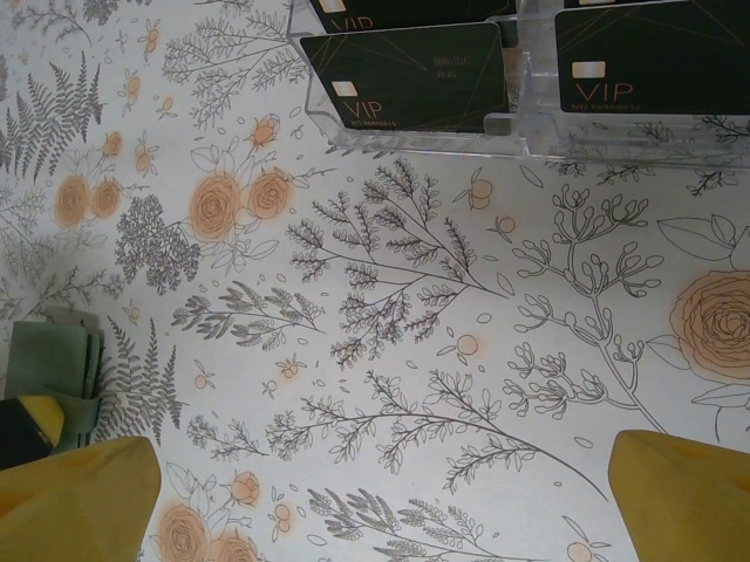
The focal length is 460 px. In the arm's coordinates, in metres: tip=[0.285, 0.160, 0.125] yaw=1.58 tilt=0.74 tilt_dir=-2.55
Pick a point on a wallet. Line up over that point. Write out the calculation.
Wallet: at (53, 369)
Spot straight below the gripper: (500, 400)
Offset right in the image ≈ -0.298 m
Offset up in the image ≈ 0.013 m
Image right, in the arm's axes = (cos(yaw), sin(yaw)) = (cos(1.58), sin(1.58)) = (-0.009, 1.000)
Image up, in the arm's axes = (-sin(yaw), cos(yaw)) = (-1.000, -0.009)
Move = offset right × image right + offset up × image up = -0.298 × (-0.009, 1.000) + 0.013 × (-1.000, -0.009) = (-0.010, -0.298) m
Goal = tip + move = (0.285, 0.160) + (-0.010, -0.298) = (0.275, -0.138) m
Length of the move = √((-0.010)² + (-0.298)²) = 0.298 m
Lined up already (within 0.02 m)? 0.298 ≥ 0.02, so no
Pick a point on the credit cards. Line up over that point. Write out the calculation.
Credit cards: at (404, 76)
Spot straight below the gripper: (500, 400)
Offset right in the image ≈ -0.023 m
Offset up in the image ≈ 0.133 m
Image right, in the arm's axes = (cos(yaw), sin(yaw)) = (cos(1.58), sin(1.58)) = (-0.009, 1.000)
Image up, in the arm's axes = (-sin(yaw), cos(yaw)) = (-1.000, -0.009)
Move = offset right × image right + offset up × image up = -0.023 × (-0.009, 1.000) + 0.133 × (-1.000, -0.009) = (-0.133, -0.024) m
Goal = tip + move = (0.285, 0.160) + (-0.133, -0.024) = (0.152, 0.136) m
Length of the move = √((-0.133)² + (-0.024)²) = 0.135 m
Lined up already (within 0.02 m)? 0.135 ≥ 0.02, so no
